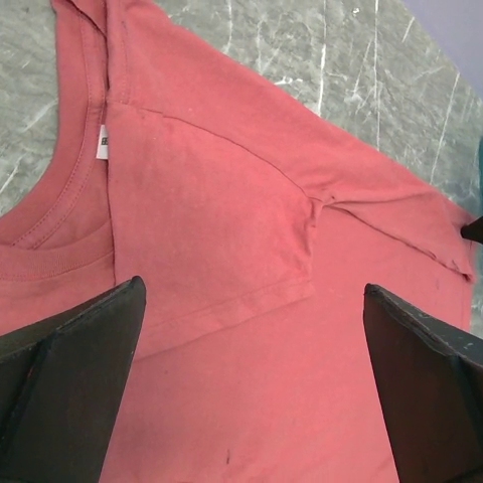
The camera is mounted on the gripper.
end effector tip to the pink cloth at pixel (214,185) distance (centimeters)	19.2
